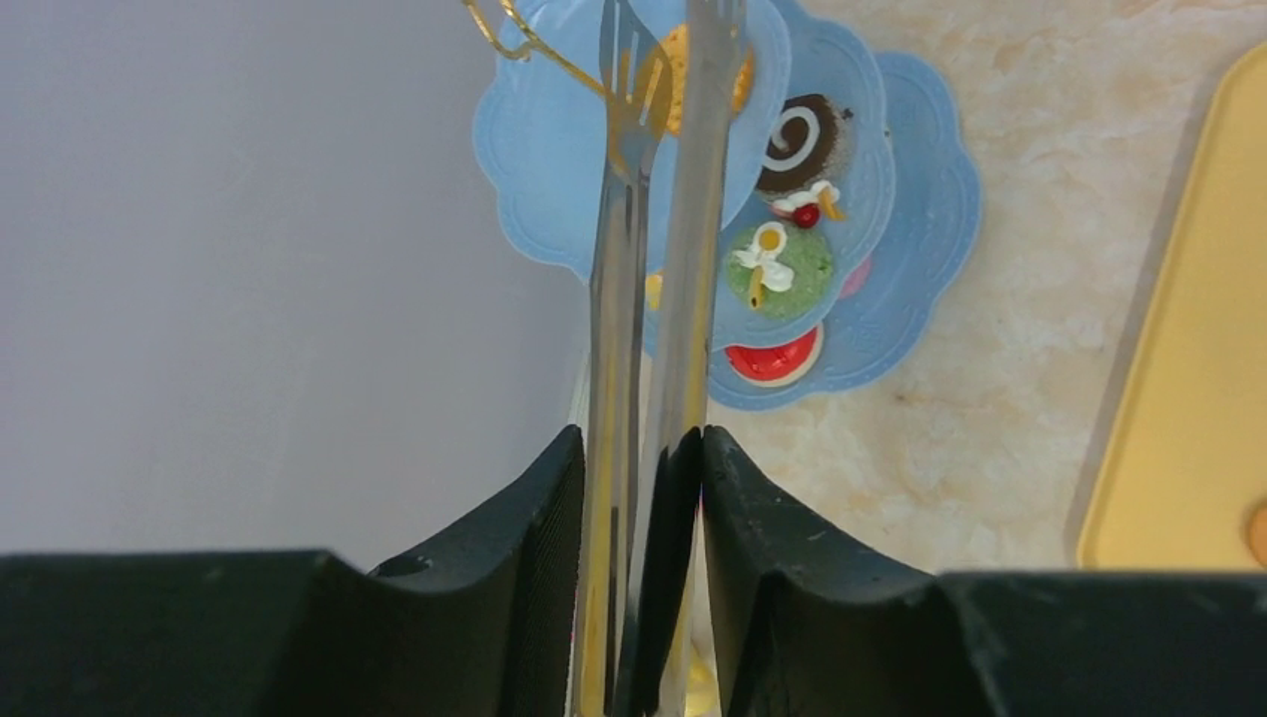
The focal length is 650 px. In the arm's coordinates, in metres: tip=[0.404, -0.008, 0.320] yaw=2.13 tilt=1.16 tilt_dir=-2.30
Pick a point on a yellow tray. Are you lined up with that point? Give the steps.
Yellow tray: at (1181, 486)
Spot straight below the gripper: (905, 477)
Gap right in the image ≈ 0.133 m
Gap up in the image ≈ -0.006 m
Image right, in the arm's axes = (cos(yaw), sin(yaw)) = (cos(2.13), sin(2.13)) = (-0.531, 0.848)
Image up, in the arm's axes = (-sin(yaw), cos(yaw)) = (-0.848, -0.531)
Move = gap right × image right + gap up × image up = 0.133 × (-0.531, 0.848) + (-0.006) × (-0.848, -0.531) = (-0.066, 0.116) m
New position = tip + move = (0.404, -0.008) + (-0.066, 0.116) = (0.338, 0.108) m
Distance to move = √((-0.066)² + 0.116²) = 0.133 m
Lined up (within 0.02 m)? 0.133 ≥ 0.02, so no
